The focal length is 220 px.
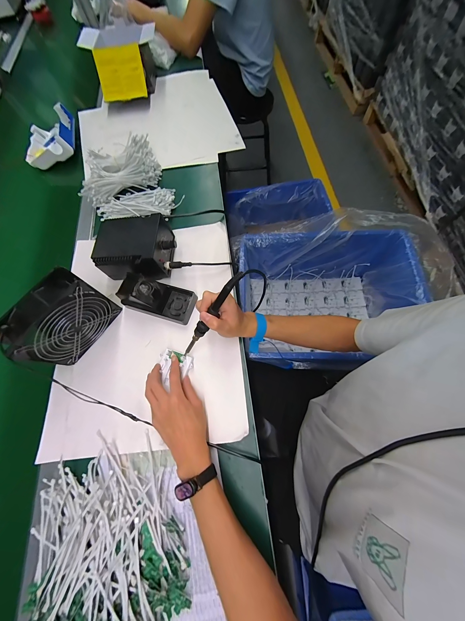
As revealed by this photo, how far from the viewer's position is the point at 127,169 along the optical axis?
1.859ft

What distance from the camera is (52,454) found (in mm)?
393

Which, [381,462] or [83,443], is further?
[83,443]

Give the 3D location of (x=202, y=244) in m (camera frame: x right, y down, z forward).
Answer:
(-0.074, -0.162, 0.536)

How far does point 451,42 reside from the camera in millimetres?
804

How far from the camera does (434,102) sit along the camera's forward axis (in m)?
0.914

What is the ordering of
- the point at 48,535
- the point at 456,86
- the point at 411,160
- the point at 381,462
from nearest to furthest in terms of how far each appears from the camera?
the point at 381,462, the point at 48,535, the point at 456,86, the point at 411,160

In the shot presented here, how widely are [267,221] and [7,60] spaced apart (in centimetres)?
133.4

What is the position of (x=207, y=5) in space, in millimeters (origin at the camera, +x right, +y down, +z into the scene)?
(-80, -989, 715)

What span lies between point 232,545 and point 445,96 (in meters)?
1.550

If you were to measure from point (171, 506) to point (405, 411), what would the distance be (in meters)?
0.376

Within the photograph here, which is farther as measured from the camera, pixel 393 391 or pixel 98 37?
pixel 98 37

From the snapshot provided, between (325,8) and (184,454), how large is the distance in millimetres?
2609

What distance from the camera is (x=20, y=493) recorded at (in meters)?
0.429

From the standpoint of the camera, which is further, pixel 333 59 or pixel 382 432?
pixel 333 59

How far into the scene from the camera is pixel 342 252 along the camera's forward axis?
77.1cm

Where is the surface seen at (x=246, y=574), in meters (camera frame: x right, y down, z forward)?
(0.017, 0.322, 0.269)

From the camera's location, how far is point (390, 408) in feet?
0.883

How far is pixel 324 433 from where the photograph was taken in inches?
14.72

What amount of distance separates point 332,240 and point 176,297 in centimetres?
54.6

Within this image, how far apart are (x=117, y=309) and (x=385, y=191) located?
1.628 m

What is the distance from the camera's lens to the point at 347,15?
1.383 meters

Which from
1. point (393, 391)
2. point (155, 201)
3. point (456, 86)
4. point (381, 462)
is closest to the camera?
point (381, 462)
